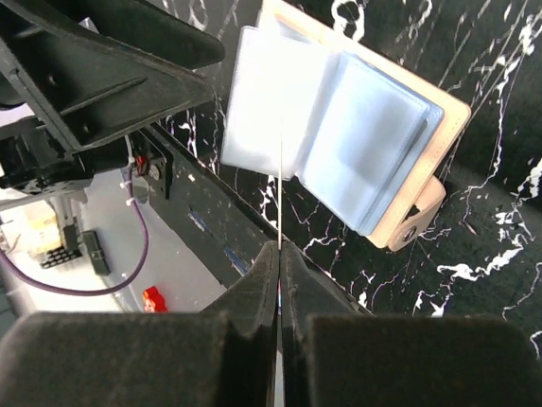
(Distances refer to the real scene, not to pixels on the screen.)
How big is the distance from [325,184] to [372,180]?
37mm

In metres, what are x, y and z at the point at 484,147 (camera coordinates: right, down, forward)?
(0.105, -0.028, 0.178)

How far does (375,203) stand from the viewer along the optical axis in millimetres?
229

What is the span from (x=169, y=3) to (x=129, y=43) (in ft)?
0.398

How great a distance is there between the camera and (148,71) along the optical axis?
0.197 m

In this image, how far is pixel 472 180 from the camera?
18.7cm

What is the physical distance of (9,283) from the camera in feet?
8.107

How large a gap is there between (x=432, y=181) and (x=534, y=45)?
7.7cm

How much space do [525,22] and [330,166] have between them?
0.128 metres

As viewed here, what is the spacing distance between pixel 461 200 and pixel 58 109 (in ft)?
0.714

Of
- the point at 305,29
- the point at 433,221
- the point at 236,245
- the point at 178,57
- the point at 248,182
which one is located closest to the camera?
the point at 433,221

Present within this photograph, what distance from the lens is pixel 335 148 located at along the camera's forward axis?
0.239 metres

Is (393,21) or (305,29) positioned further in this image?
(305,29)

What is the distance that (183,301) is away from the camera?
56.0cm

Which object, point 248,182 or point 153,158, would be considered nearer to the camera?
point 248,182

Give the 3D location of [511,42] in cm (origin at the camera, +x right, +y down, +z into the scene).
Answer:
(10.5, -7.1, 15.6)

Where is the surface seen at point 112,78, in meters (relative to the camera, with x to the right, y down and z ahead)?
(-0.084, -0.066, 0.198)

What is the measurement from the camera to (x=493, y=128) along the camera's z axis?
0.172 m

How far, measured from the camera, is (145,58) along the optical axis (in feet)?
0.635

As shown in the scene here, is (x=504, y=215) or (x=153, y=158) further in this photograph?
(x=153, y=158)

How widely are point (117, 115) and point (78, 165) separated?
0.848 ft

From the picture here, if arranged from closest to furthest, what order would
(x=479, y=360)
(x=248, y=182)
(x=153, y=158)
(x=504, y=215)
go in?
(x=479, y=360) < (x=504, y=215) < (x=248, y=182) < (x=153, y=158)

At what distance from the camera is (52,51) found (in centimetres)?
18.6
